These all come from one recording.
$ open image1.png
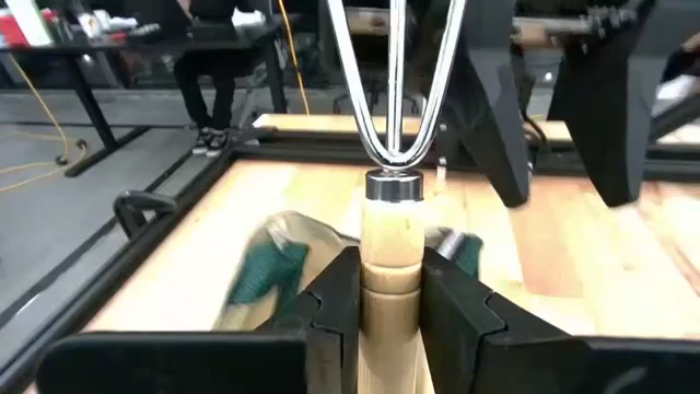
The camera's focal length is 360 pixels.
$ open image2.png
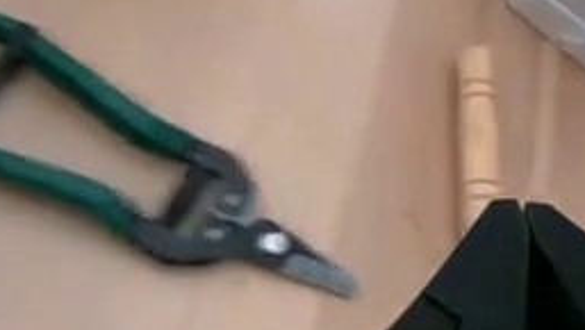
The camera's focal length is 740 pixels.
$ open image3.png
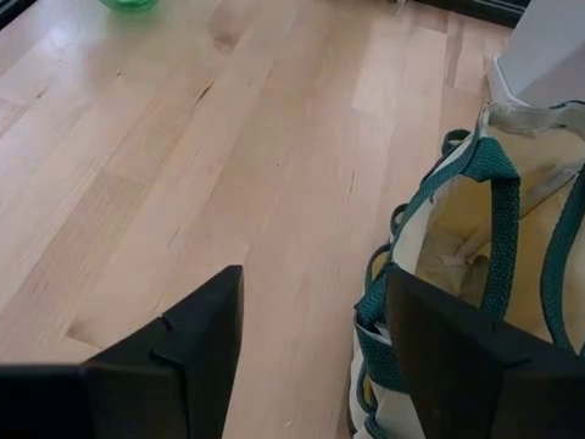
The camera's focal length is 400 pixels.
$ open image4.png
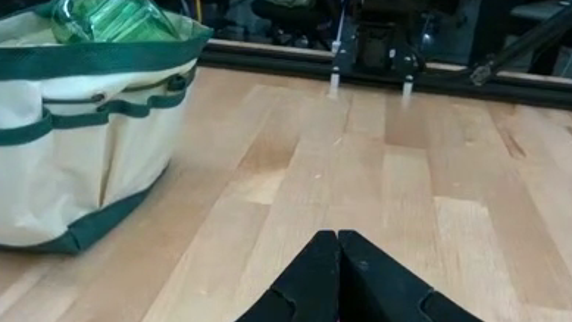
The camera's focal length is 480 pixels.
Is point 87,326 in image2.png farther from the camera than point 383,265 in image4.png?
Yep.
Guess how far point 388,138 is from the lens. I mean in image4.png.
~1.8 ft.
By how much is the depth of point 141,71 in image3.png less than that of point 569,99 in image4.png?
0.9 ft.
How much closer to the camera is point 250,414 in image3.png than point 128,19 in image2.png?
0.2 ft.
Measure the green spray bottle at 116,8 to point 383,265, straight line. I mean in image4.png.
~1.0 ft.
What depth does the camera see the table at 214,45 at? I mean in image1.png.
~5.7 ft.
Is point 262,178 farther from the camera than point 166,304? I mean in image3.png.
Yep.
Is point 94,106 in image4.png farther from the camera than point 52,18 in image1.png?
Nope.
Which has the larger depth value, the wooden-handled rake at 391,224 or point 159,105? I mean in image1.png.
Point 159,105.
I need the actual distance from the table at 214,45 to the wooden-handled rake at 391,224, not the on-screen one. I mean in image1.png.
~6.4 ft.
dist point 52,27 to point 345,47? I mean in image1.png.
~8.3 ft.
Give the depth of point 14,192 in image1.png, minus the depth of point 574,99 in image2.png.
5.9 ft.
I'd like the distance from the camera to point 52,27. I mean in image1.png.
~6.1 ft.
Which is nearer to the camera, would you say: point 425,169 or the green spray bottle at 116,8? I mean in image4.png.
The green spray bottle at 116,8.
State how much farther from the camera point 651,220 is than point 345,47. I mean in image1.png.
~0.9 ft.
